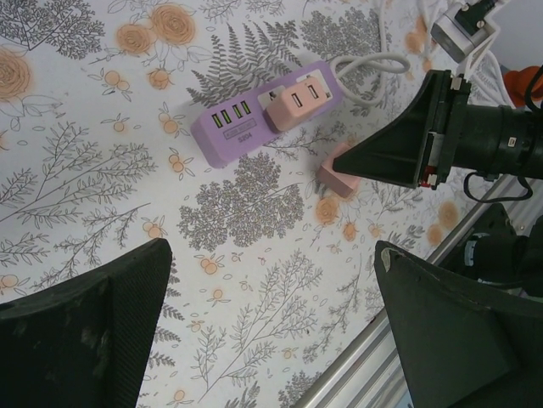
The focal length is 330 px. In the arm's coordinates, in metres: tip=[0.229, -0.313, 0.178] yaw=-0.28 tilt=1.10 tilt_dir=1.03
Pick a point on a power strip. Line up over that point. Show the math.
Power strip: at (232, 127)
Going straight down, the gripper lands at: (189, 254)
Gap right in the image ≈ 0.026 m
Gap up in the image ≈ 0.109 m
Image right, in the arm's axes = (cos(yaw), sin(yaw)) = (cos(-0.28), sin(-0.28)) = (0.961, -0.276)
Image up, in the arm's axes = (-sin(yaw), cos(yaw)) = (0.276, 0.961)
Move = gap right · image right + gap up · image up = 0.026 · (0.961, -0.276) + 0.109 · (0.276, 0.961) = (0.055, 0.098) m
Goal = tip + move = (0.229, -0.313) + (0.055, 0.098) = (0.284, -0.215) m
Distance to move = √(0.055² + 0.098²) = 0.112 m
Already lined up (within 0.02 m)? 0.112 ≥ 0.02, so no
